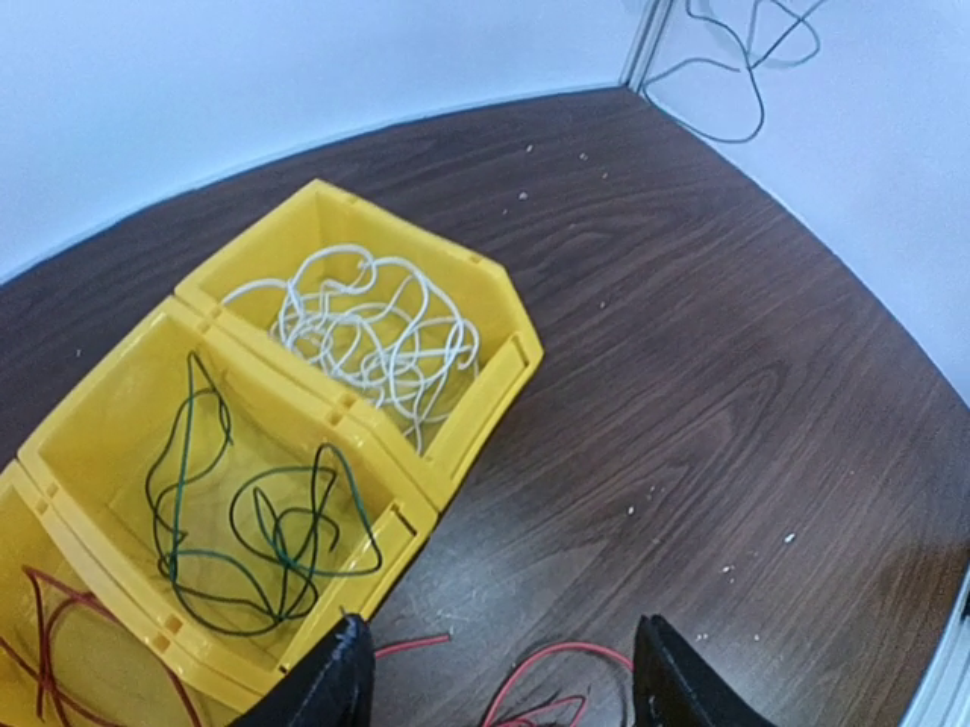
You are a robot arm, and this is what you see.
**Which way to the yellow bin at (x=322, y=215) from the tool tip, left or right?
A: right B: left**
B

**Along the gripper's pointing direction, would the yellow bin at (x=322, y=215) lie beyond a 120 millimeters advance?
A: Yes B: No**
A

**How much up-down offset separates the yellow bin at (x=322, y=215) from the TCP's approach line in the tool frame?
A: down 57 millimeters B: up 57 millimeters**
B

